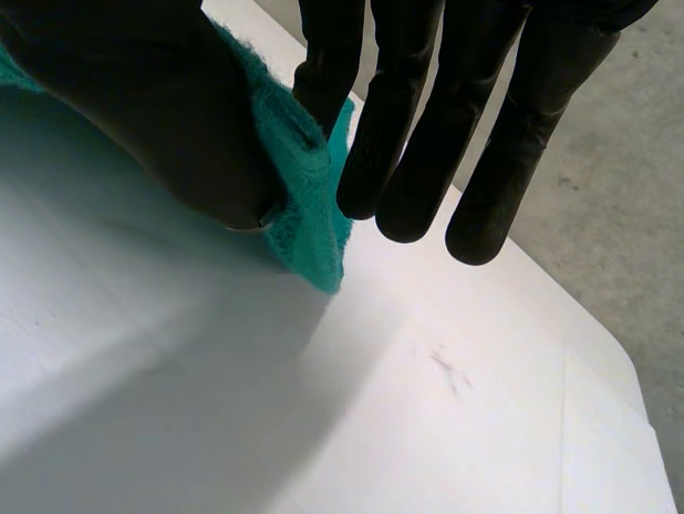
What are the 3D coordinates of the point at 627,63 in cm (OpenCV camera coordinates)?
(34.4, -23.3, 52.0)

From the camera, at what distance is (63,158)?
9.16 inches

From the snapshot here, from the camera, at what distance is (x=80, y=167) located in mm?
235

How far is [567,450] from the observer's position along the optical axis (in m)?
0.328

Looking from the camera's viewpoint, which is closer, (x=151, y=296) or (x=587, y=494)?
(x=151, y=296)

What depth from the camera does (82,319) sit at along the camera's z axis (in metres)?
0.179

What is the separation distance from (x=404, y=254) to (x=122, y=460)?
281 millimetres

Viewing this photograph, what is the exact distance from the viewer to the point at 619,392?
0.476m

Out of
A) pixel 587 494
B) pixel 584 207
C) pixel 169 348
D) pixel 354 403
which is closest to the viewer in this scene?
pixel 169 348

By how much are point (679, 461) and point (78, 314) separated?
0.800 m

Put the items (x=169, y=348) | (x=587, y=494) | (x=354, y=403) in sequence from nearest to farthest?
1. (x=169, y=348)
2. (x=354, y=403)
3. (x=587, y=494)

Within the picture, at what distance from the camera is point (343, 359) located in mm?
253

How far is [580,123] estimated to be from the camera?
1.837ft

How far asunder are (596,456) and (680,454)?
1.387 ft

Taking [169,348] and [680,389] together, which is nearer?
[169,348]

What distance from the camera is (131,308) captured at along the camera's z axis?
196 millimetres

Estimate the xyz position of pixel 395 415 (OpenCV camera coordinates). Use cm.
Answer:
(3.0, 9.0, 24.6)

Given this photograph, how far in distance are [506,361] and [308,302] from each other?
195 mm

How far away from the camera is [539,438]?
0.316 m

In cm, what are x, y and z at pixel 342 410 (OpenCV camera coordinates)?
(0.0, 7.9, 22.6)

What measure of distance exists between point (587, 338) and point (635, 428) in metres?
0.124

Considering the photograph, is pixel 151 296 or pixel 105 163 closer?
pixel 151 296

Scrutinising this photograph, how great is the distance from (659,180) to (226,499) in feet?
2.000
